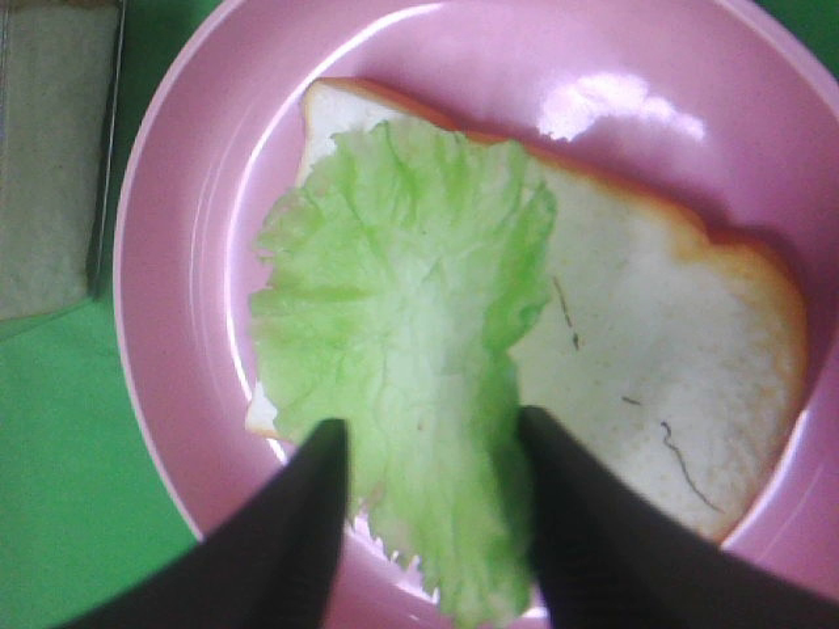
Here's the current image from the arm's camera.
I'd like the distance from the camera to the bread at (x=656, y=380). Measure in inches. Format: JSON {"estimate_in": 6}
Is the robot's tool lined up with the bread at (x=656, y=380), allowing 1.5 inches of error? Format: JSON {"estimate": false}
